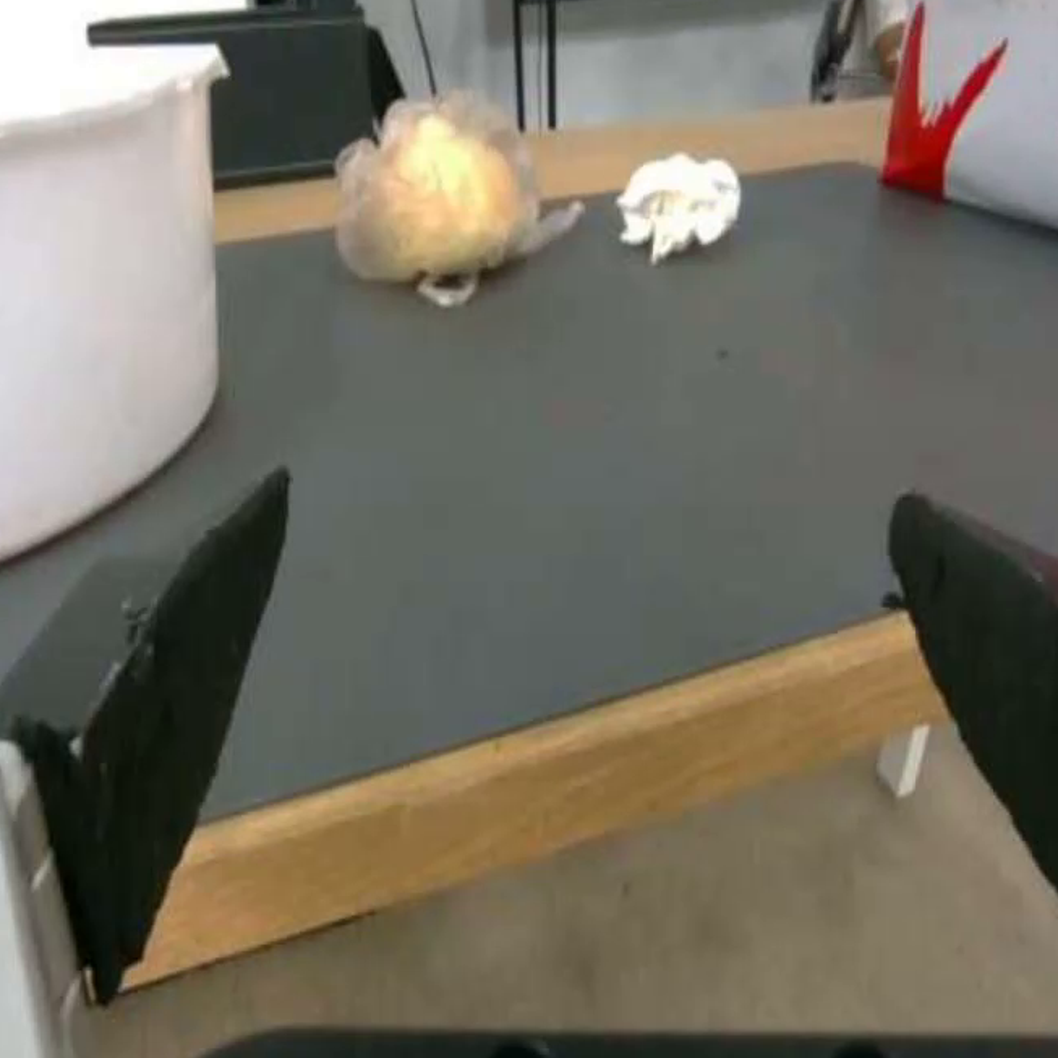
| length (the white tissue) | 6.2 cm |
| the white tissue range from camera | 40.3 cm |
